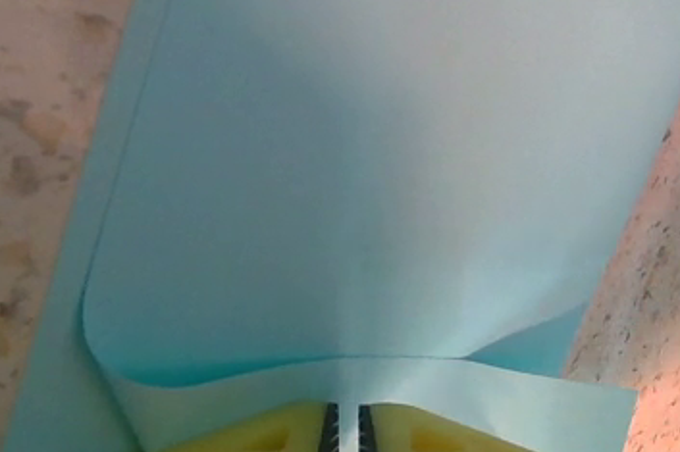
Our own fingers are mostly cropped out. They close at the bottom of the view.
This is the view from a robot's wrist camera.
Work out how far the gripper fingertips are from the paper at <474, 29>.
around 5.3 cm
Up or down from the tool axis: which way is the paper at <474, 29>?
up
